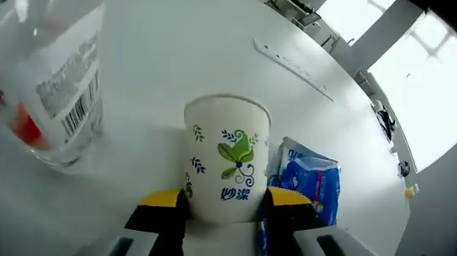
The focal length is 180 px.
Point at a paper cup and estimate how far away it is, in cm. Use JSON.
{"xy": [227, 161], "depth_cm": 9.7}
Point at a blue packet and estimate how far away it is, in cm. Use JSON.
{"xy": [313, 181], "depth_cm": 16.1}
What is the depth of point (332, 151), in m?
0.283
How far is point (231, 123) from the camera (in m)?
0.104
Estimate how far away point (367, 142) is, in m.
0.471
